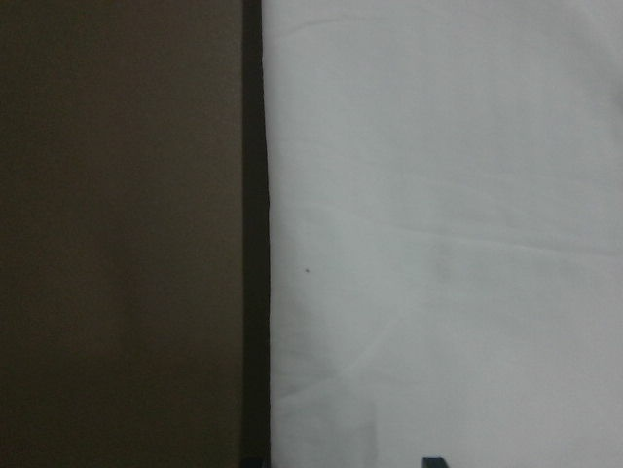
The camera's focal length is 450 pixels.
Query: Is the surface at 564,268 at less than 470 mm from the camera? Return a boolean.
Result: True
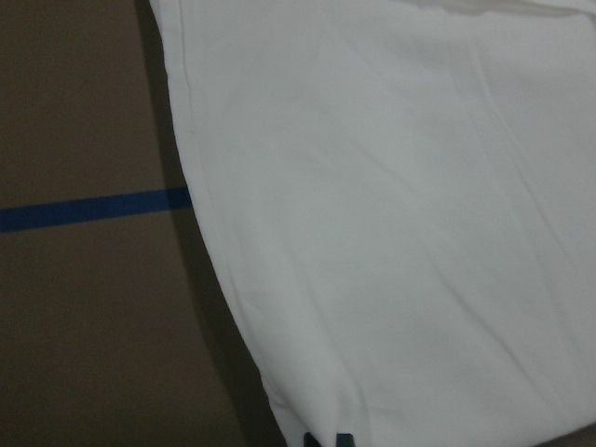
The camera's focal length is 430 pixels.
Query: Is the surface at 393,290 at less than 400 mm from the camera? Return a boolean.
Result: True
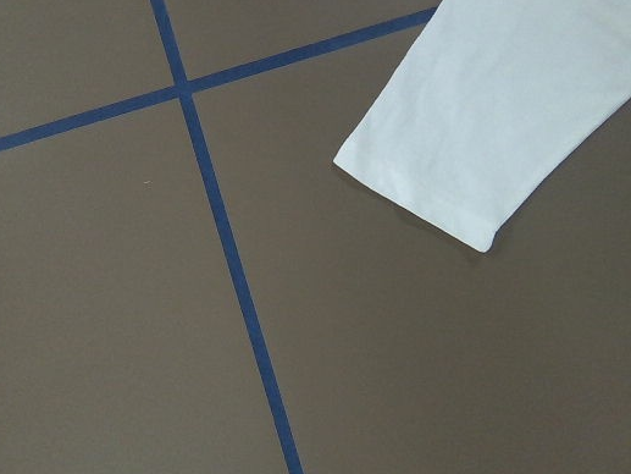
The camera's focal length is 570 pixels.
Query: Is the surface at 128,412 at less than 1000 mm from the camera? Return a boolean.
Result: True
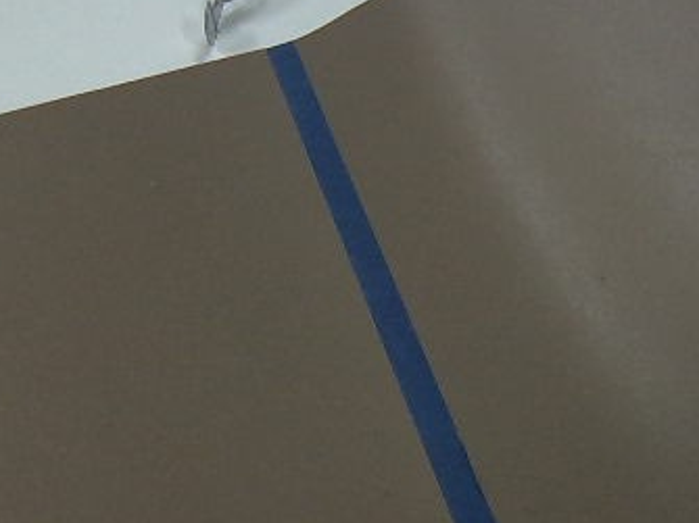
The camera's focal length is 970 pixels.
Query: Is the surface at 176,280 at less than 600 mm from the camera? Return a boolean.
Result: True
